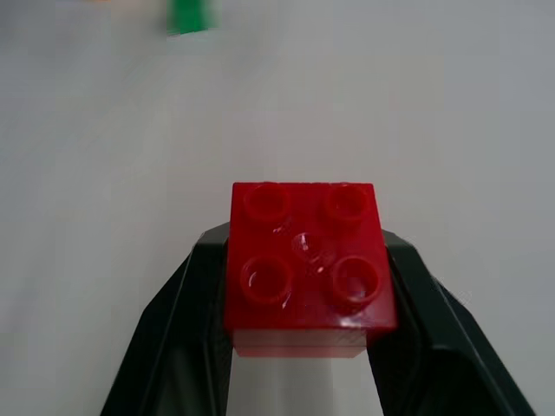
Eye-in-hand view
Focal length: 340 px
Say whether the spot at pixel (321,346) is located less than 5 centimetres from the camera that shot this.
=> no
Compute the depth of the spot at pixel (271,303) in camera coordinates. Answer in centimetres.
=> Estimated at 6.2 centimetres.
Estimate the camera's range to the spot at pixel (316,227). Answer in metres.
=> Maybe 0.071 metres.
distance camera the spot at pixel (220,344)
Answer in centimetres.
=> I'd estimate 6.3 centimetres.
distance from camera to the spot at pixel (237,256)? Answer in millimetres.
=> I'd estimate 68 millimetres.
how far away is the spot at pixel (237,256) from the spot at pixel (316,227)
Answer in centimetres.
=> Best guess: 1.7 centimetres.
